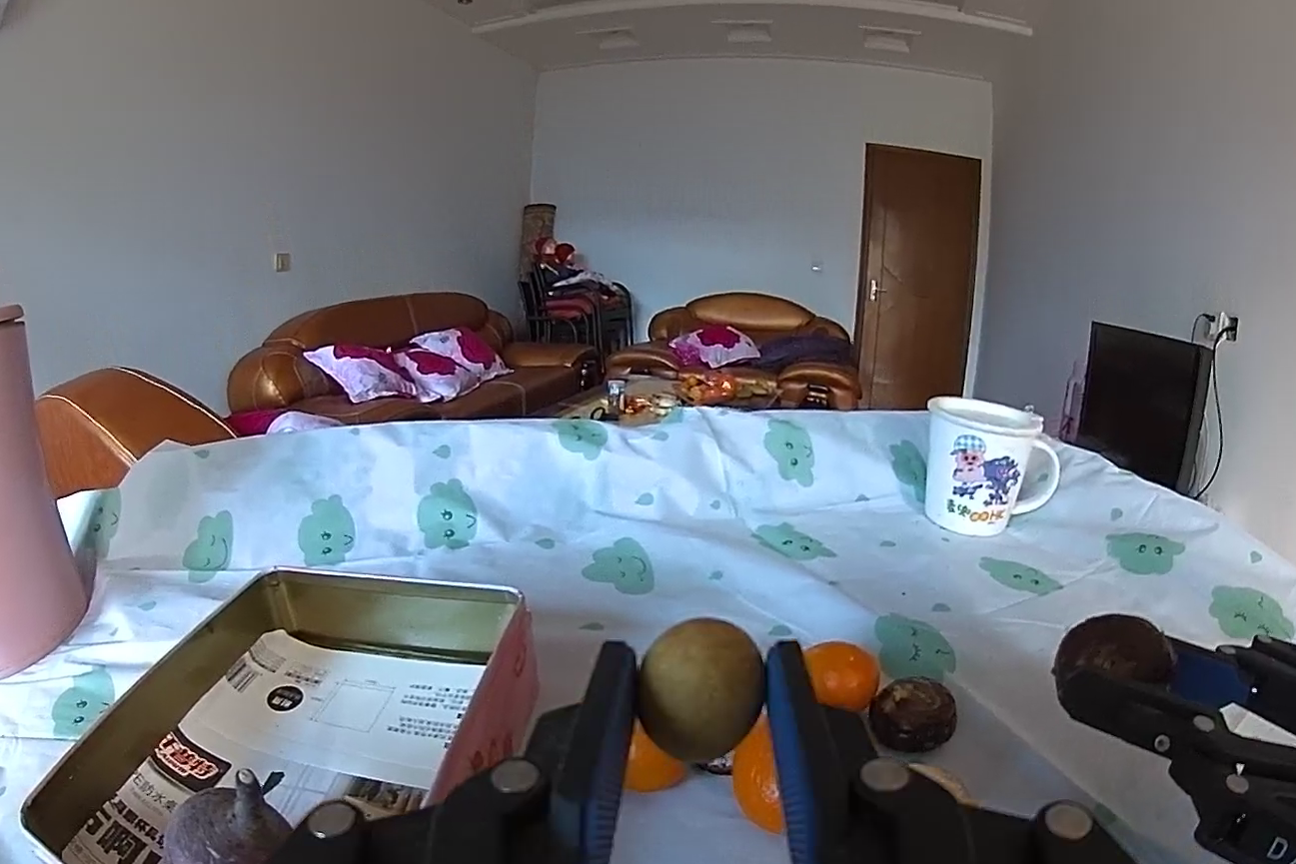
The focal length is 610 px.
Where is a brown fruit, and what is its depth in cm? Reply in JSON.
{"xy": [697, 704], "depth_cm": 10.7}
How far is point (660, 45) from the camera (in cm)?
352.4
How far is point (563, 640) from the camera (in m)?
0.302
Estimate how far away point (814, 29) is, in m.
3.101
